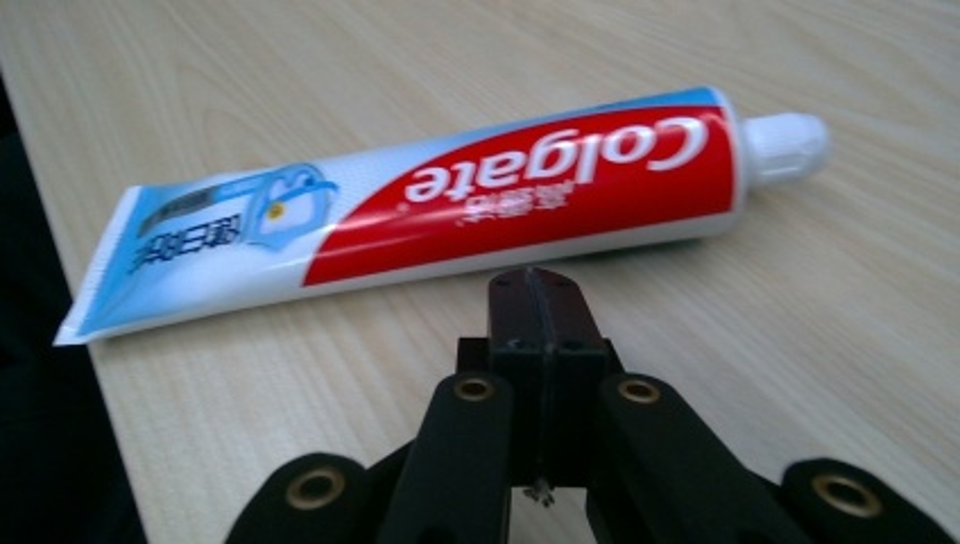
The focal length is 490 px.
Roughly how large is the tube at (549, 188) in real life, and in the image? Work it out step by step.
Physical span ≈ 21.3 cm
Edge pixels: (88, 267), (827, 141)
Span in the image = sqrt((827 - 88)^2 + (267 - 141)^2) = 750 px
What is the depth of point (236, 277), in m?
0.135
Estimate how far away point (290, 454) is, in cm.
12.5
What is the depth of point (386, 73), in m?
0.198
